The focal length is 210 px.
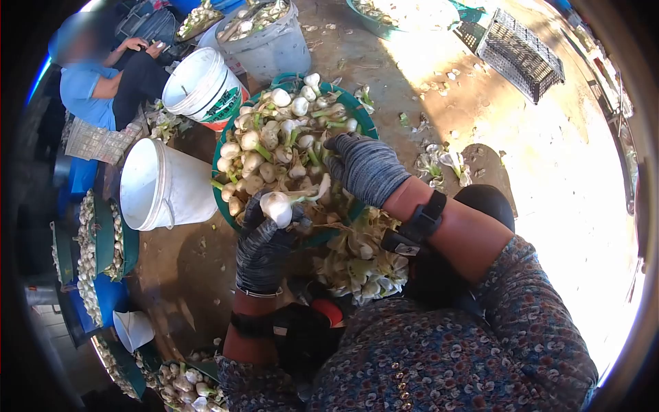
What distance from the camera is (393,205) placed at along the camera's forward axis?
10.08 inches

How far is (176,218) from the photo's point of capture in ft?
1.918

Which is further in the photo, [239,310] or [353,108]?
[353,108]

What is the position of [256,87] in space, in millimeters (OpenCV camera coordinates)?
(-347, -575, 821)

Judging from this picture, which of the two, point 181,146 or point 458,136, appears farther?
point 181,146

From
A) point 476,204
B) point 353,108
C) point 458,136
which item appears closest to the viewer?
point 476,204

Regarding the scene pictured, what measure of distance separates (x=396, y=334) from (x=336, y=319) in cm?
39.6

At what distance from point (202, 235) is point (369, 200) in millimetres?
826

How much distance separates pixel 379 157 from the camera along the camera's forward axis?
0.868 ft

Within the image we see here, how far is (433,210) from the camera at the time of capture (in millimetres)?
236

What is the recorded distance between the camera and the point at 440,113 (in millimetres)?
678

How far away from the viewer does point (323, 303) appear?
2.019ft

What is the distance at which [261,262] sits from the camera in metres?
0.268

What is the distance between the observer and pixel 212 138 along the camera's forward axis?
82.7 centimetres

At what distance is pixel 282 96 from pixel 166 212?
0.501 meters

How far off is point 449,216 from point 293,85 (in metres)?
0.628

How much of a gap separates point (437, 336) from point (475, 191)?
0.838 ft

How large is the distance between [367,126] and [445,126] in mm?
362

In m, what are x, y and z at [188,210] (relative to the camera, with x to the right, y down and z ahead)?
(-0.501, 0.001, 0.623)

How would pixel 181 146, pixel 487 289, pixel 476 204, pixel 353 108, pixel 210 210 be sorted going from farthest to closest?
pixel 181 146
pixel 210 210
pixel 353 108
pixel 476 204
pixel 487 289

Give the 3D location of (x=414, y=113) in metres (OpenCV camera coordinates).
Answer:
(0.314, -0.364, 0.695)

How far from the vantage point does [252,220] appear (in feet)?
0.957

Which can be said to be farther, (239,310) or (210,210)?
(210,210)
